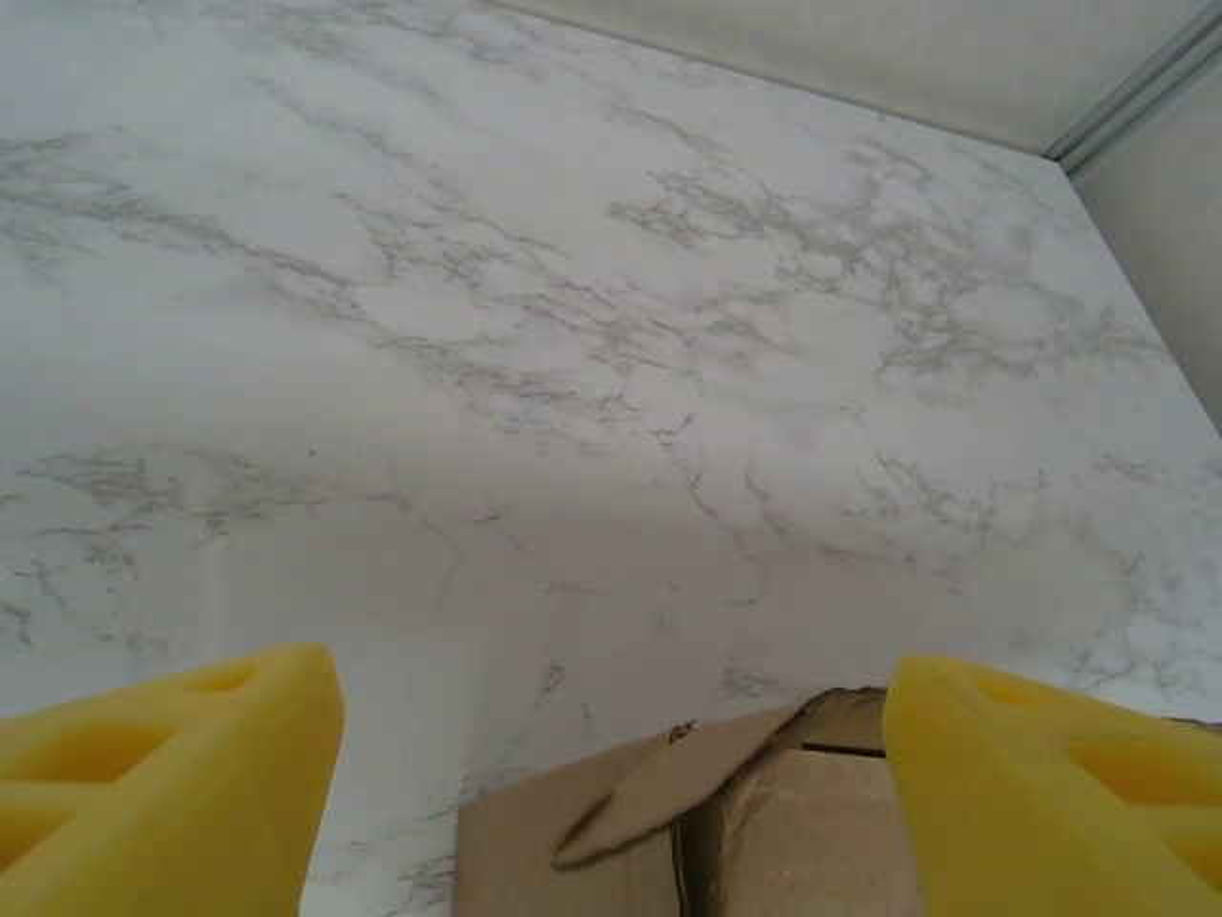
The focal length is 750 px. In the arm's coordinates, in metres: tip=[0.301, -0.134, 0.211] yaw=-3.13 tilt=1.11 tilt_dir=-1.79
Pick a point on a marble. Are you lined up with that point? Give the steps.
Marble: pixel (608, 386)
Where the gripper would land if lowered vertically: (372, 814)
Offset right in the picture ~ 0.082 m
Offset up in the picture ~ 0.201 m
Picture right, in the arm's axes = (cos(yaw), sin(yaw)) = (cos(-3.13), sin(-3.13)) = (-1.000, -0.012)
Picture up, in the arm's axes = (-sin(yaw), cos(yaw)) = (0.012, -1.000)
Move = offset right * picture right + offset up * picture up = 0.082 * (-1.000, -0.012) + 0.201 * (0.012, -1.000) = (-0.080, -0.202) m
Goal = tip + move = (0.301, -0.134) + (-0.080, -0.202) = (0.221, -0.336) m
Distance to move = sqrt((-0.080)**2 + (-0.202)**2) = 0.217 m
Lined up (within 0.02 m)? 0.217 >= 0.02, so no
